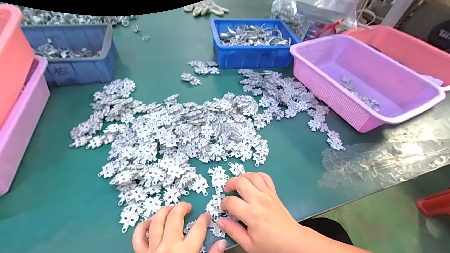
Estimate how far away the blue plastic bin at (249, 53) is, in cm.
59.6
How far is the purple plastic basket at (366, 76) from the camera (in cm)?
49.7
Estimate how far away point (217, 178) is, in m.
0.34
